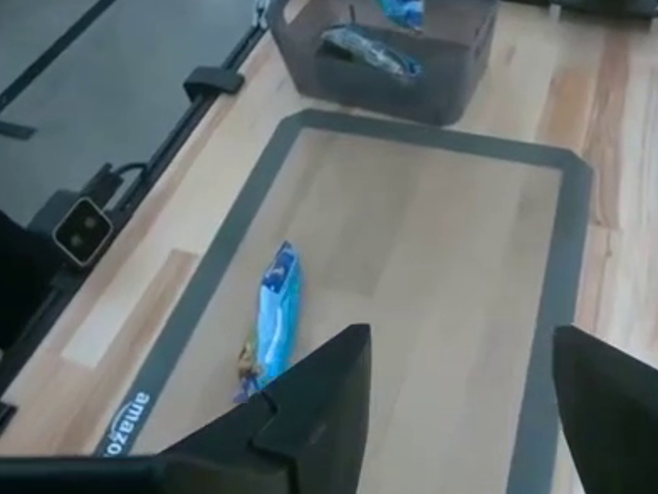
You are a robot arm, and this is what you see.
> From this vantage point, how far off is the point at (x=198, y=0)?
2209 mm
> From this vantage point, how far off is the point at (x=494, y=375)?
366 mm
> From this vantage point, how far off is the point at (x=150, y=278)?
466 mm
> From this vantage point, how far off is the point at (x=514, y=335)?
379 mm
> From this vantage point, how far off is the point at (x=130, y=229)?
501 mm
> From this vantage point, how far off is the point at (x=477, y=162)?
476 mm
